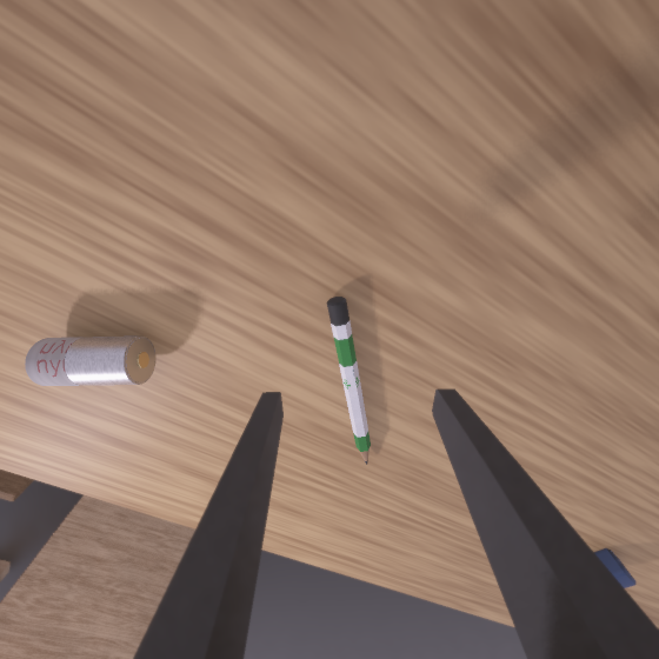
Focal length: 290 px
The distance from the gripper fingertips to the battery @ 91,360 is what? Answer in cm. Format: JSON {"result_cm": 13.3}
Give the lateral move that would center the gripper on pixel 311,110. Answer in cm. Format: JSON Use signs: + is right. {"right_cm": -1.8}
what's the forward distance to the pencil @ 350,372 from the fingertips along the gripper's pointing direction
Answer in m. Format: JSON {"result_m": 0.044}
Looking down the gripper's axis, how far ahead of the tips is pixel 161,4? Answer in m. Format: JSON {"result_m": 0.050}
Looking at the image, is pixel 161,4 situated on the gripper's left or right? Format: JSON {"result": "left"}
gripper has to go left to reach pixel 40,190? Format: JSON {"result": true}
